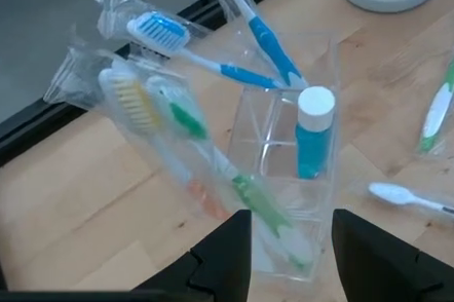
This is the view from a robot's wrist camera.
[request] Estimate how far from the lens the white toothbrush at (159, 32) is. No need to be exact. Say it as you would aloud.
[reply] Seven inches
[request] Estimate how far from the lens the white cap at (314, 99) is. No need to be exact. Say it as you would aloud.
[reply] Eight inches
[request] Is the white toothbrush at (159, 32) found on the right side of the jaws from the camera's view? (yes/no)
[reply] No
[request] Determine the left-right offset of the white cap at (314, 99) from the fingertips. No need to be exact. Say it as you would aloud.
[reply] One inch to the right
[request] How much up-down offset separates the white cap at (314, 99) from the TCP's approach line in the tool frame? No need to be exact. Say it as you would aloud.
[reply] One inch up
